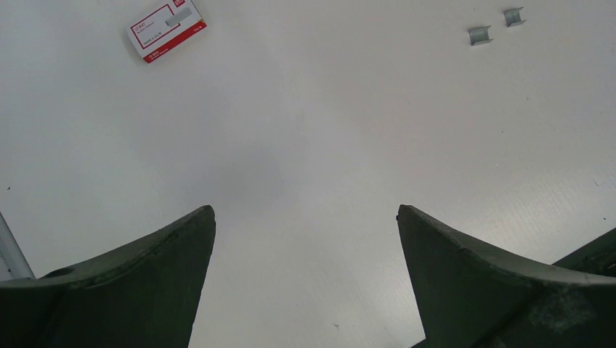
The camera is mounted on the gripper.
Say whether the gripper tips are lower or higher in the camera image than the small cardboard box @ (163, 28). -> Lower.
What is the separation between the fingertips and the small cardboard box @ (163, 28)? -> 25.3 cm.
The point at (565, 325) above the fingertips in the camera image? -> No.
